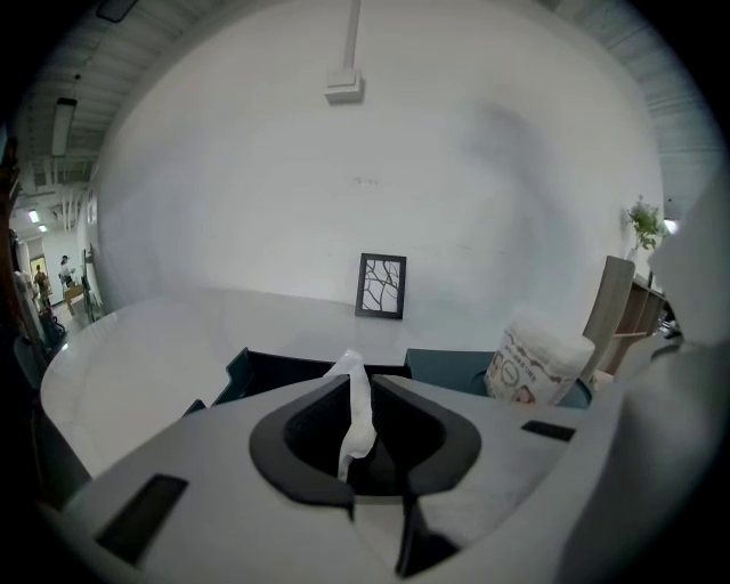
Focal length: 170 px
What depth would a depth sensor at the camera report for pixel (250, 260) (cm)? Format: JSON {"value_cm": 46.2}
What is the Euclidean distance between pixel (275, 175) and pixel (250, 260) (cm)? Format: JSON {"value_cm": 25.8}
distance from pixel (364, 134) to pixel (359, 310) (cm)? Format: JSON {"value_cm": 43.5}
